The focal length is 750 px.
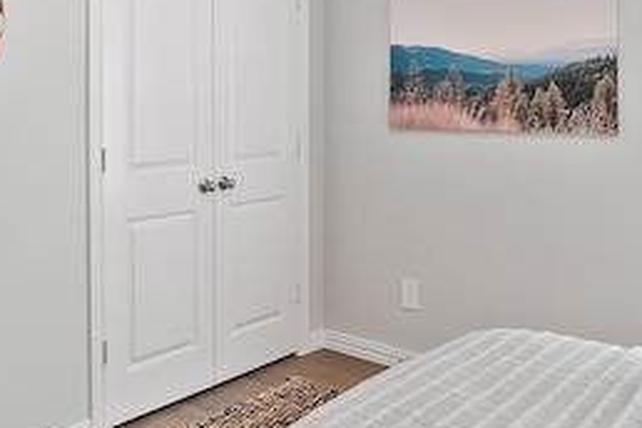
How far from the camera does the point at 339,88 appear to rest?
377cm

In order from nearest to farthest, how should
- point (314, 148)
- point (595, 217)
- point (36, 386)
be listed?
point (36, 386) → point (595, 217) → point (314, 148)

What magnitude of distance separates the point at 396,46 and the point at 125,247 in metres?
1.58

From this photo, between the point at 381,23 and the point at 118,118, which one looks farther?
the point at 381,23

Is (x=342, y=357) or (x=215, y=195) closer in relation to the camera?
(x=215, y=195)

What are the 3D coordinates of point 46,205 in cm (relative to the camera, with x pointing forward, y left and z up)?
(259, 98, 3)

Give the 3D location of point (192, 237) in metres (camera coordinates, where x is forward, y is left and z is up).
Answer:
(3.23, 0.56, -0.09)

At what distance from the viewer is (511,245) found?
11.0 ft

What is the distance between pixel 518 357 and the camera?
2.03 metres

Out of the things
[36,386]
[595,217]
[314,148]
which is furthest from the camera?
[314,148]

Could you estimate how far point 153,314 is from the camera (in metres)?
3.09

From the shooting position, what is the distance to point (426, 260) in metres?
3.60

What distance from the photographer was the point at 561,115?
3136 mm

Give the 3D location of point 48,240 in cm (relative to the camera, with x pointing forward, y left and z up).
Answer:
(262, 98, -9)

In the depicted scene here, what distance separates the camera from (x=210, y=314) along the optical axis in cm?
337

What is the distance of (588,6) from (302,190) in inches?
61.2

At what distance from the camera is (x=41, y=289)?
2621mm

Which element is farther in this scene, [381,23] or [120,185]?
[381,23]

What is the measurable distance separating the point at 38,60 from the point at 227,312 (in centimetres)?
148

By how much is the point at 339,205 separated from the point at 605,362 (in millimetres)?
1983

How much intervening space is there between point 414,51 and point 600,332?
54.7 inches

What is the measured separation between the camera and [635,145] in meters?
3.01

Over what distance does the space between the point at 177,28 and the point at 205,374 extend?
1.51m
